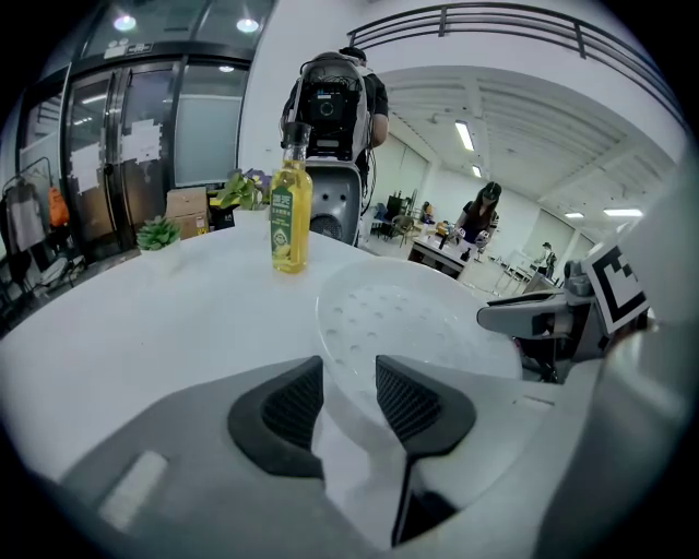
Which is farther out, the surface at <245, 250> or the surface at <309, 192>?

the surface at <245, 250>

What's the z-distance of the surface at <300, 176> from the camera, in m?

0.185 metres

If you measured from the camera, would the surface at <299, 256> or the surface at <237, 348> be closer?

the surface at <237, 348>

